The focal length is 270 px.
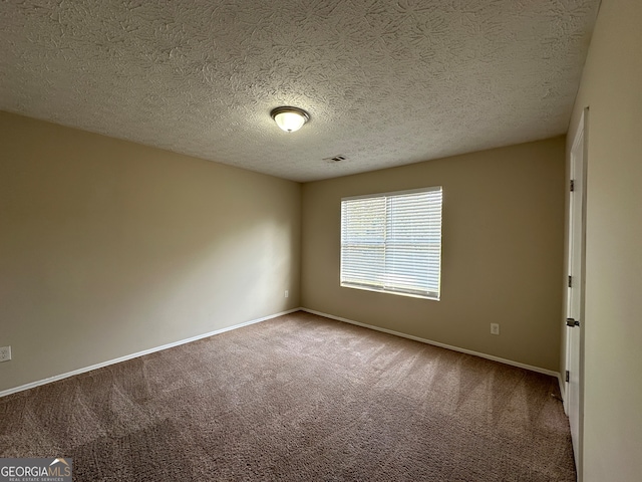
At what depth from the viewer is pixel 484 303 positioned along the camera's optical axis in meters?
3.16

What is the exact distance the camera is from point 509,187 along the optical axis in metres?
2.98

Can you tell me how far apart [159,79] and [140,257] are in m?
2.11

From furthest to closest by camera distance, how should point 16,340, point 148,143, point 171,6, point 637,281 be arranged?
point 148,143 > point 16,340 > point 171,6 > point 637,281

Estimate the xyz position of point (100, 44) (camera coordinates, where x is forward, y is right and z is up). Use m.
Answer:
(1.51, -1.25, 1.11)

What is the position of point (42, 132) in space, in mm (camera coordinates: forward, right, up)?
(2498, -2608, 1020)

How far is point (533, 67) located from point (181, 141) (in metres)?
3.21

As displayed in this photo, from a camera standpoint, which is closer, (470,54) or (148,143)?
(470,54)

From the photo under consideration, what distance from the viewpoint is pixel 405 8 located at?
1252 millimetres

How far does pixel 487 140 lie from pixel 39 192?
448 cm

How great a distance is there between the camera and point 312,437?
74.3 inches

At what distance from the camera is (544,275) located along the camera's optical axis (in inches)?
109

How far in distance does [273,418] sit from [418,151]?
3.13 metres

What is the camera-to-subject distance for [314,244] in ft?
16.3

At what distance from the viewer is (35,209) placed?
8.13ft

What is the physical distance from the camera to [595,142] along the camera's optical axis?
53.6 inches

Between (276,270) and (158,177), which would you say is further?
(276,270)

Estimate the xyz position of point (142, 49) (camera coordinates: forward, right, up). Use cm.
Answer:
(155, -104, 111)

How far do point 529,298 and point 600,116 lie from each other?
87.2 inches

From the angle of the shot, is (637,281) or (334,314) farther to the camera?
(334,314)

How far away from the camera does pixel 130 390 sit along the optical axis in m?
2.44

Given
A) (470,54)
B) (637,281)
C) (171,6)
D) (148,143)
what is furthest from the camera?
(148,143)

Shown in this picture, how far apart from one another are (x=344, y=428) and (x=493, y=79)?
105 inches
